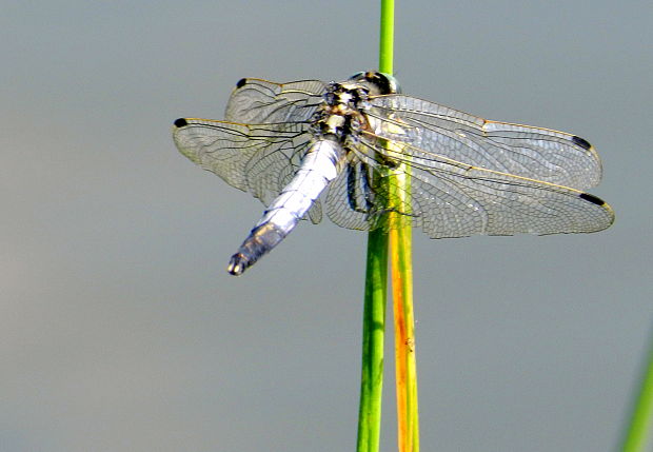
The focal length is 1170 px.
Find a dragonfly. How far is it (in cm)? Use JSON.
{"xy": [384, 146], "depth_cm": 16.0}
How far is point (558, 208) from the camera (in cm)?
15.5
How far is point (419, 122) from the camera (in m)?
0.160
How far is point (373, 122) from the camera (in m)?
0.162
